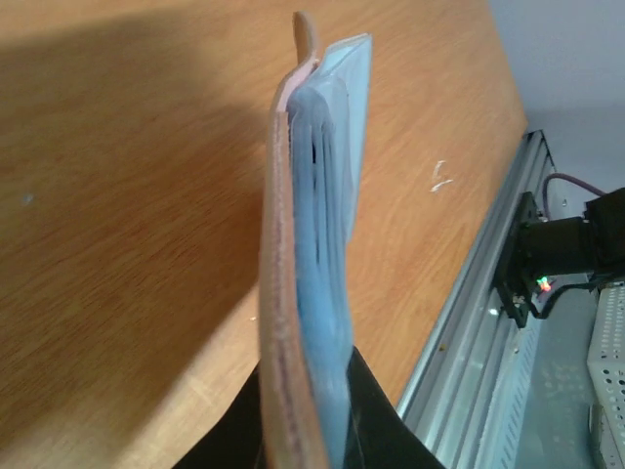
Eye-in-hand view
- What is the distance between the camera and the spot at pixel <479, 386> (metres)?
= 0.322
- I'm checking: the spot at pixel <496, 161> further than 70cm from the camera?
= No.
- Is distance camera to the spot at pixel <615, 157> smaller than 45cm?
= No.
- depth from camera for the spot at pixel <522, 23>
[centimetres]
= 57.8
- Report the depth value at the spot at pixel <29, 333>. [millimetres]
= 116
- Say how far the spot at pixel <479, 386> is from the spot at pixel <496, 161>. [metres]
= 0.266
